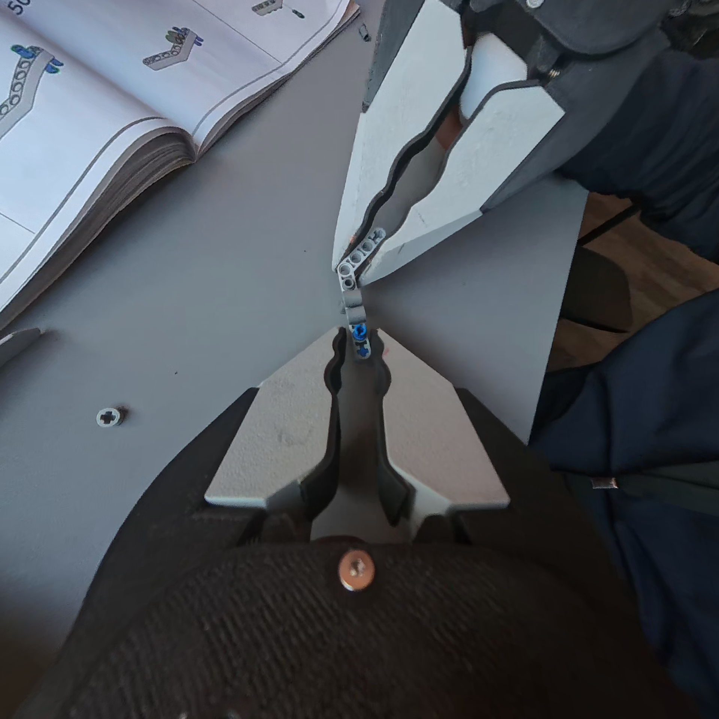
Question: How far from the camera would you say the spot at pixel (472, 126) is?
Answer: approximately 0.115 m

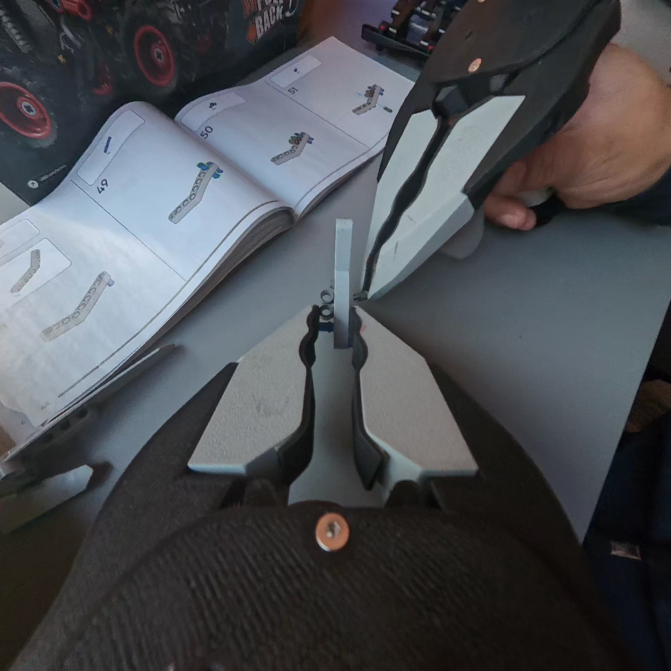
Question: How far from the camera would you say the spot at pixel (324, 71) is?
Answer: approximately 0.255 m

